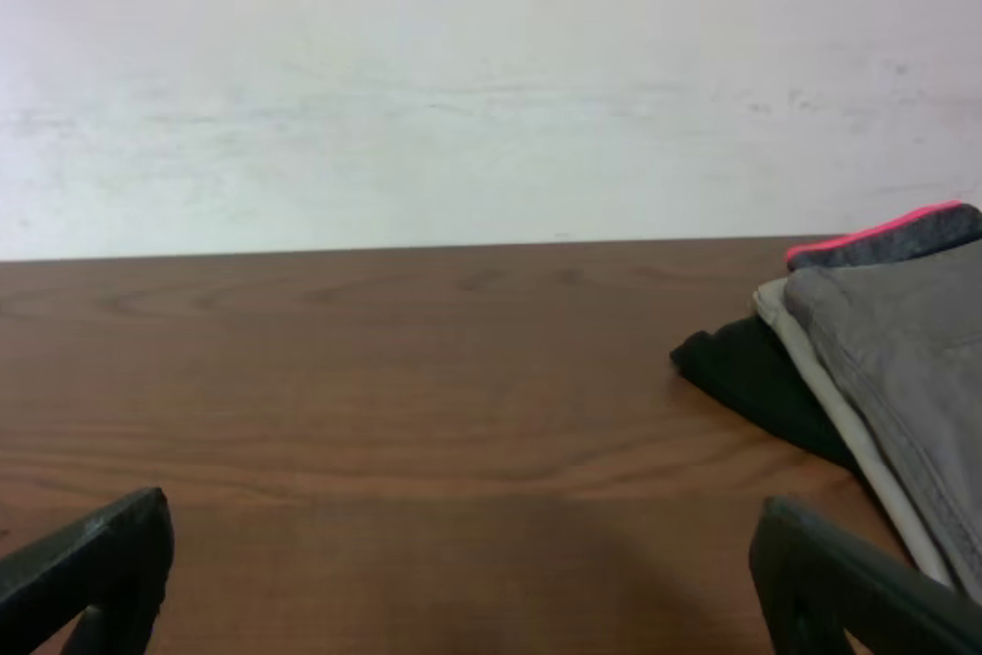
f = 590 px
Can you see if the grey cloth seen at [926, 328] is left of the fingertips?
no
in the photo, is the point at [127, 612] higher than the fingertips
No.
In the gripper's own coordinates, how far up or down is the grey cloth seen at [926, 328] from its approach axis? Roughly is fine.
Move 9 centimetres down.
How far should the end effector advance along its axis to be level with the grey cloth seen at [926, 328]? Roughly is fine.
Around 29 centimetres forward.
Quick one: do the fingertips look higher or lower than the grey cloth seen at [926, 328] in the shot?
The fingertips are lower in the shot.
